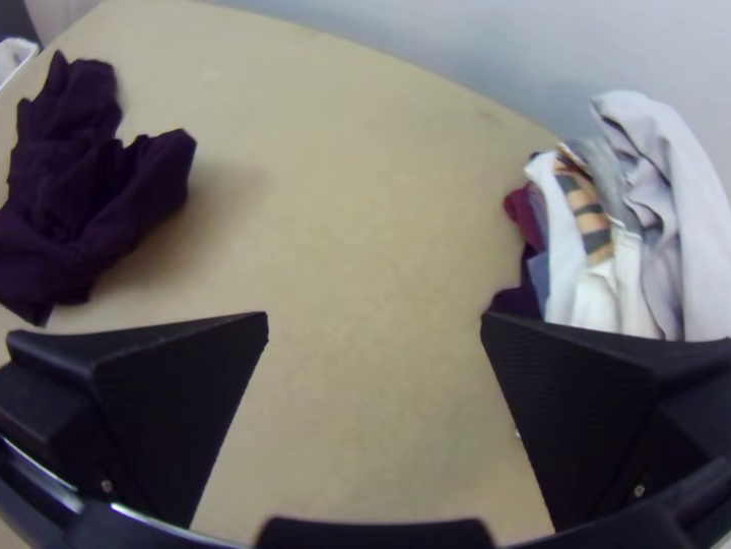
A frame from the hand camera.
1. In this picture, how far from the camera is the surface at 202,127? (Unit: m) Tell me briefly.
From the viewpoint of this photo, the surface at 202,127 is 0.35 m away.
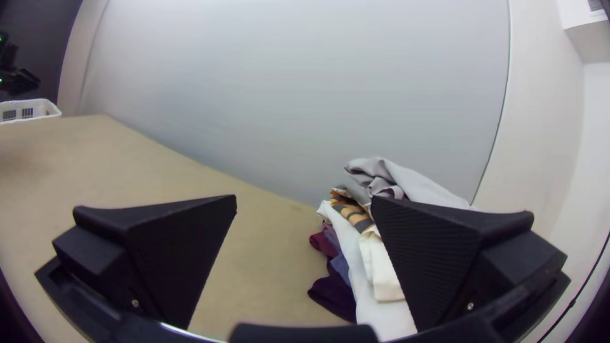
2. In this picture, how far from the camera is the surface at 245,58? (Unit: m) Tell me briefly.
From the viewpoint of this photo, the surface at 245,58 is 0.59 m away.
